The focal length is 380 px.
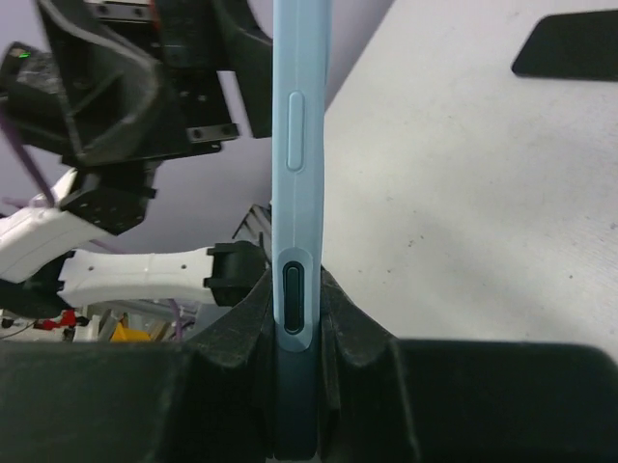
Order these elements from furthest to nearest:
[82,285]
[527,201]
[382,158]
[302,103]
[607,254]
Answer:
[382,158], [82,285], [527,201], [607,254], [302,103]

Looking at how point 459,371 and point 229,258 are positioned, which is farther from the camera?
point 229,258

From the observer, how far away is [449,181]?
0.455 m

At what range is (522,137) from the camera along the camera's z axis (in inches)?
15.78

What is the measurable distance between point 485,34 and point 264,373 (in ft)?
1.863

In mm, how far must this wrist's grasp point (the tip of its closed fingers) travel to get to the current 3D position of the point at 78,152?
132

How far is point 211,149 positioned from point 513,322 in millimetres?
299

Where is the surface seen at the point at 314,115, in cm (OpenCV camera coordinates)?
(0.2, -2.5, 8.1)

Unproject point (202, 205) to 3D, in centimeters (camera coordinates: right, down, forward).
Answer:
(-21.6, -5.0, 78.6)

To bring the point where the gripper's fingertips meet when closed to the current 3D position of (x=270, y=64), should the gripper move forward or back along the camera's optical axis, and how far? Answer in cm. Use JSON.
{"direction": "forward", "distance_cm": 5.9}

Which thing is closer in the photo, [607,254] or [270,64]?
[270,64]

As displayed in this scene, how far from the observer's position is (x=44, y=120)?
26.4 cm

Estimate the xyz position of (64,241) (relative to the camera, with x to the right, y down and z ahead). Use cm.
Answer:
(-25.4, 1.2, 39.3)

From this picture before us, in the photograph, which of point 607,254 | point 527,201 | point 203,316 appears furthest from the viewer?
point 203,316

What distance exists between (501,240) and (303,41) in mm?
361

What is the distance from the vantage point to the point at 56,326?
1.373 meters

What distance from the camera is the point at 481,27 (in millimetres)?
507

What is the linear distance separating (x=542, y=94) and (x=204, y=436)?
1.564ft

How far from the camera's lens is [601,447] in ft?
0.095

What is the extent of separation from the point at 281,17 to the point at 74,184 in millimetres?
335

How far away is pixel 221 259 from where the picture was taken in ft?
1.641

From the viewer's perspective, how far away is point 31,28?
52.9 centimetres

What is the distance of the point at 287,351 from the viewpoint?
8.9cm

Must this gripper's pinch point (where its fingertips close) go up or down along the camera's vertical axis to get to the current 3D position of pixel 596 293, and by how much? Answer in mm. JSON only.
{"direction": "down", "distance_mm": 32}

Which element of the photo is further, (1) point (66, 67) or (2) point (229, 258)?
(2) point (229, 258)

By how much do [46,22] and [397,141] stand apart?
0.450 meters

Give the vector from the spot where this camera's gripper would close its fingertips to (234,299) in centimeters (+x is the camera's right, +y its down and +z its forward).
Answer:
(-9.3, 7.2, 34.9)
